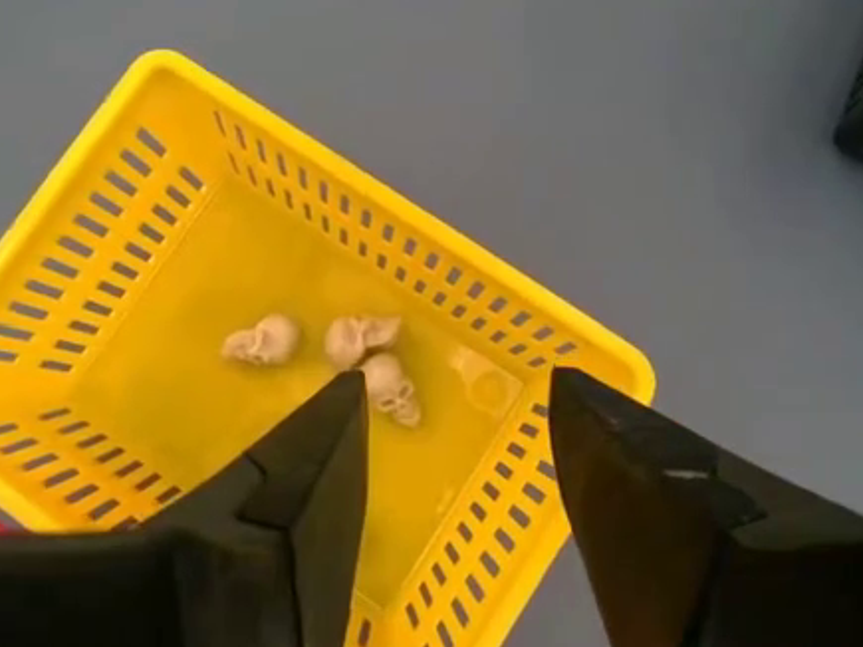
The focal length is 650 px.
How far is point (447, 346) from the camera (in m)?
0.210
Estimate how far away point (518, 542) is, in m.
0.159
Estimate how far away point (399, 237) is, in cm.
17.0
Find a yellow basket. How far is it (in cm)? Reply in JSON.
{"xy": [40, 322], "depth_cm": 17.8}
